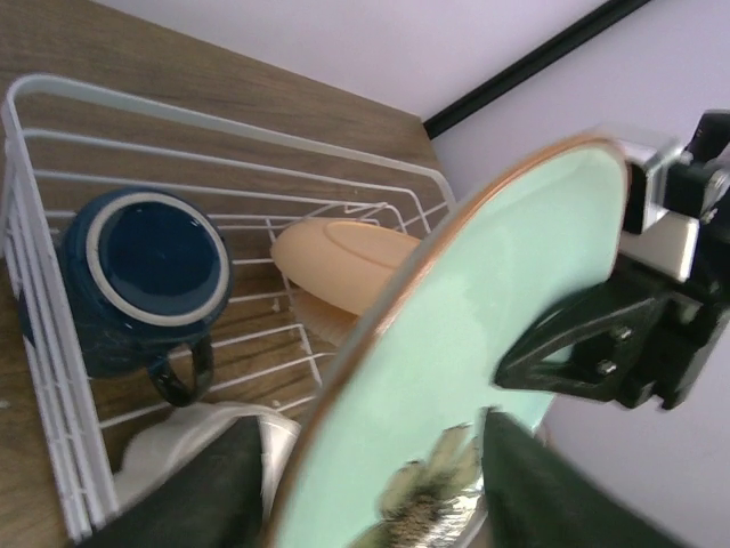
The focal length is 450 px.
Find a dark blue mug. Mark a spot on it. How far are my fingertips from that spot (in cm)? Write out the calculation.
Where the fingertips would meet: at (372, 440), depth ≈ 9.5 cm
Dark blue mug: at (143, 257), depth ≈ 21.5 cm
Ahead = object depth - fingertip depth = 21.5 - 9.5 = 12.0 cm
Right of the fingertips ≈ -11.0 cm
Down from the fingertips ≈ -4.5 cm
Distance = √(ahead² + right² + down²) = √(12.0² + (-11.0)² + (-4.5)²) = 16.9 cm
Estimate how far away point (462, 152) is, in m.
0.85
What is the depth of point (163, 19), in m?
0.41
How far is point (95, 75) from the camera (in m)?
0.34
